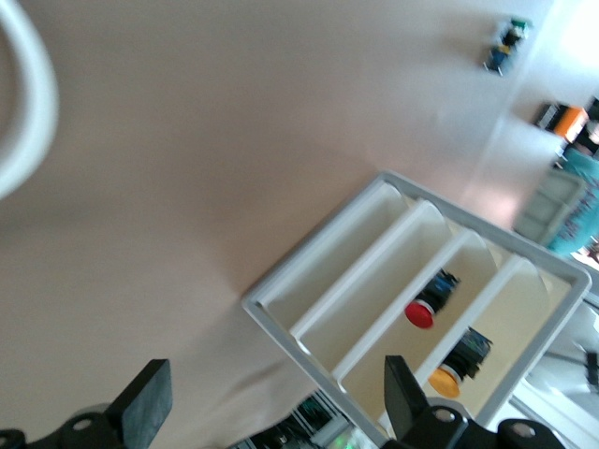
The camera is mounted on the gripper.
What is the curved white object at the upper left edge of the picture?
Part of a white ring
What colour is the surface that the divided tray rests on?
Brownish beige
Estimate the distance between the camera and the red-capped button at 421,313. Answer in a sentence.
The camera is 433 millimetres from the red-capped button at 421,313.
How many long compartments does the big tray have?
Four
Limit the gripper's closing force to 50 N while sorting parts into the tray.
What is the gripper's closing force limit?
50 N
